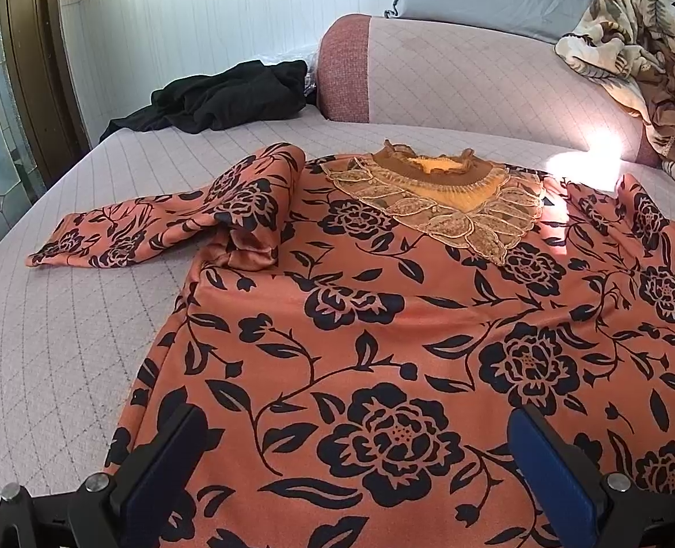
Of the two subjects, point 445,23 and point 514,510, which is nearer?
point 514,510

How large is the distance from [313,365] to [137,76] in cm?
116.5

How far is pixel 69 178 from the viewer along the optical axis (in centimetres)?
52.8

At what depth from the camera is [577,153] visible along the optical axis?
1.770 ft

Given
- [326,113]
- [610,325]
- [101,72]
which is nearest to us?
[610,325]

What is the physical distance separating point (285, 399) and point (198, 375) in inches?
2.07

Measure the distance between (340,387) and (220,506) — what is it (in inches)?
3.32

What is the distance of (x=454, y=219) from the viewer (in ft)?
0.997

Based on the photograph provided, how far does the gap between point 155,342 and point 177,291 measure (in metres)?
0.078

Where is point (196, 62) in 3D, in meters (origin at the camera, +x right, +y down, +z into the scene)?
(-0.427, -0.640, 0.856)

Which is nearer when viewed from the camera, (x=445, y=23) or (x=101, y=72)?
(x=445, y=23)

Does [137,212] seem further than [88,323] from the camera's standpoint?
Yes

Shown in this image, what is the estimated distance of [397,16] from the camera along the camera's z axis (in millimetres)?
636

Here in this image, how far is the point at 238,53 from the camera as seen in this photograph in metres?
0.836

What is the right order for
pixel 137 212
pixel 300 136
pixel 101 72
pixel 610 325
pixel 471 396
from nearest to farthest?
pixel 471 396 < pixel 610 325 < pixel 137 212 < pixel 300 136 < pixel 101 72

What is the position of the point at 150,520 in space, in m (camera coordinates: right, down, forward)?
(-0.047, 0.058, 0.060)

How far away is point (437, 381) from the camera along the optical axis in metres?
0.169

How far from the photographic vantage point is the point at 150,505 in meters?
0.062

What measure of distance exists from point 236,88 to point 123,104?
2.315 feet

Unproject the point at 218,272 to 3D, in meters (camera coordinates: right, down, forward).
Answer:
(-0.087, -0.002, 0.247)

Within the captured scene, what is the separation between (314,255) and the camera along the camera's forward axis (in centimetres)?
26.6

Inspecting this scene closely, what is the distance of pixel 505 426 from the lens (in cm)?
14.6

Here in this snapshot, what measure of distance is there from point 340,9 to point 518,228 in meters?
0.804
